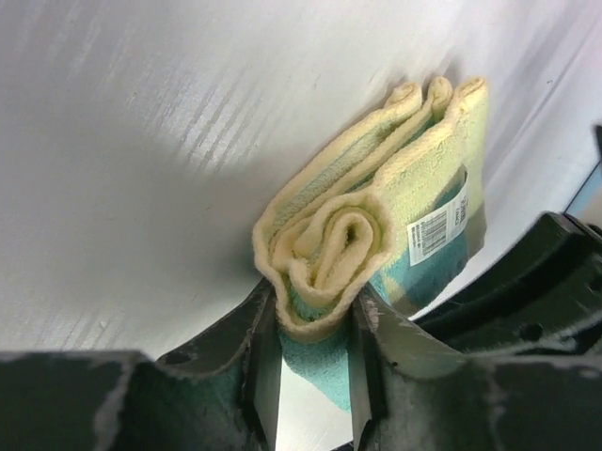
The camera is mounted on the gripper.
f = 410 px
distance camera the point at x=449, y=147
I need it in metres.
It's about 0.155 metres away.
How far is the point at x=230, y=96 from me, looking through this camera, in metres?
About 0.101 metres.
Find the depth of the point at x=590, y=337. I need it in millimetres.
Close to 159 millimetres.
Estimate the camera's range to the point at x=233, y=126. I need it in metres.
0.106 metres, roughly.
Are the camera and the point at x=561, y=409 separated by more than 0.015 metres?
Yes.
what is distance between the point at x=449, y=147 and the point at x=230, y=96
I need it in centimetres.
I'd say 9.2 centimetres.
